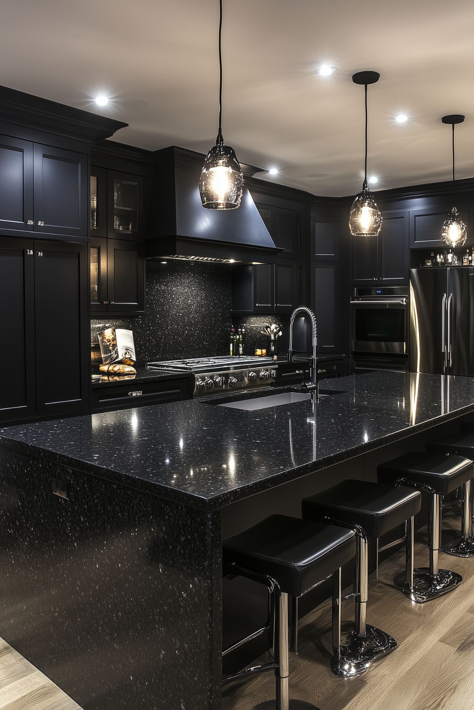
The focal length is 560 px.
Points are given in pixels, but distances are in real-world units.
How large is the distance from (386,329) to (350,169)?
1.76 meters

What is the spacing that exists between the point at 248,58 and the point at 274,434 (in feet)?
6.62

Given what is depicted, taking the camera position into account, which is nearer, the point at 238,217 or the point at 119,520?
the point at 119,520

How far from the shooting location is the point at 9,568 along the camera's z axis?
2162 millimetres

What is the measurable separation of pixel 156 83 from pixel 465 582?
10.2 feet

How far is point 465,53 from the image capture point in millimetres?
2875

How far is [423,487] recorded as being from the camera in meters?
2.58

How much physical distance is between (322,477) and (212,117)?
253 cm

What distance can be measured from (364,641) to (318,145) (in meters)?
3.55

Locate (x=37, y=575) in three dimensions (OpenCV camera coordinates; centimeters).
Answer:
(-72, 79, 202)

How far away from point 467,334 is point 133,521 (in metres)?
4.62

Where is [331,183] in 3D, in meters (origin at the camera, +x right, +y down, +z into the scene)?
(0.95, -1.72, 5.67)

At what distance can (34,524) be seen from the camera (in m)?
2.01

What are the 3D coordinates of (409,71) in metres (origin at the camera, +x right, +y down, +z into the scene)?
(0.95, -1.56, 3.10)

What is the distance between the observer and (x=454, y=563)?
2996 millimetres

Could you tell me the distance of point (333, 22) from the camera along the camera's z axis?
2574 mm

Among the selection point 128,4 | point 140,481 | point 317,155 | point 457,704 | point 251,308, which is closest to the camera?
point 140,481

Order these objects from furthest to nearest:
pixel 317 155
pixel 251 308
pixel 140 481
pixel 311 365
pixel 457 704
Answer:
pixel 251 308
pixel 317 155
pixel 311 365
pixel 457 704
pixel 140 481

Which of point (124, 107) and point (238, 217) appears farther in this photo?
point (238, 217)

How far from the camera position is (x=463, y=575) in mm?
2848

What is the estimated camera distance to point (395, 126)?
3977mm

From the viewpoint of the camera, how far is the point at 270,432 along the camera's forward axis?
6.86ft

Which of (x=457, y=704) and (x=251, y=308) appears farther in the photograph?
(x=251, y=308)
